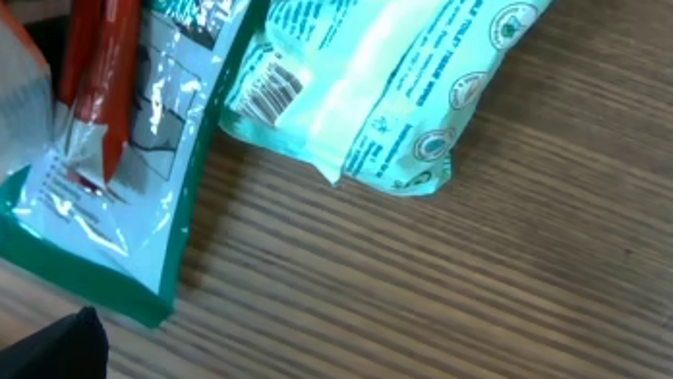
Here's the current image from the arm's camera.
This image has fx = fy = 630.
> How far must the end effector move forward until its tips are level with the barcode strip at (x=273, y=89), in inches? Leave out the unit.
3.5
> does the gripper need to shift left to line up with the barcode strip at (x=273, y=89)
Yes.
